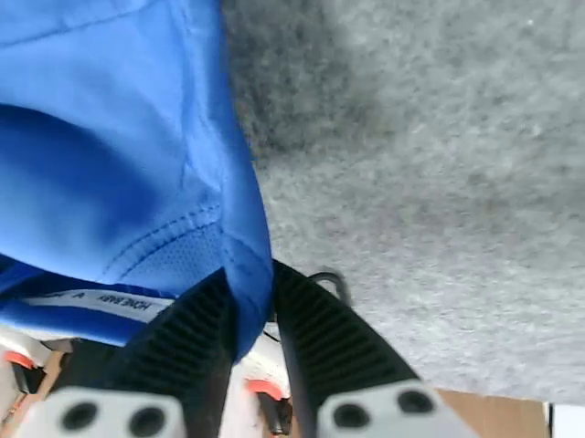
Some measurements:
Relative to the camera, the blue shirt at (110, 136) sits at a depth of 0.143 meters.
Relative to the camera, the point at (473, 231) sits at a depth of 0.150 meters.
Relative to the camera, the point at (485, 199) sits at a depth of 0.139 meters.
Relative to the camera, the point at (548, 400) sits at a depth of 0.235 meters.
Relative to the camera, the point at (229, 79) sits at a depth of 0.124 meters.
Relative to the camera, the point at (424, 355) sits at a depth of 0.225 meters.
